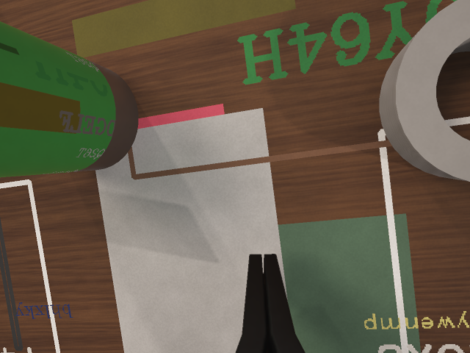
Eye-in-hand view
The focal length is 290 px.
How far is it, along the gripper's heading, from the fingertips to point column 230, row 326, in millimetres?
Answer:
7 mm
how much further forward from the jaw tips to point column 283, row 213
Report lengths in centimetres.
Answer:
1.9 cm
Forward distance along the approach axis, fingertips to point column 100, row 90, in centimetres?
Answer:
2.7 cm
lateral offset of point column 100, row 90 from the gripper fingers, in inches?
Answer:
2.2 in to the left
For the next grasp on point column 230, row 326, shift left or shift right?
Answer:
left
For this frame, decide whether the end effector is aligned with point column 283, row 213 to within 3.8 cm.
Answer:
yep
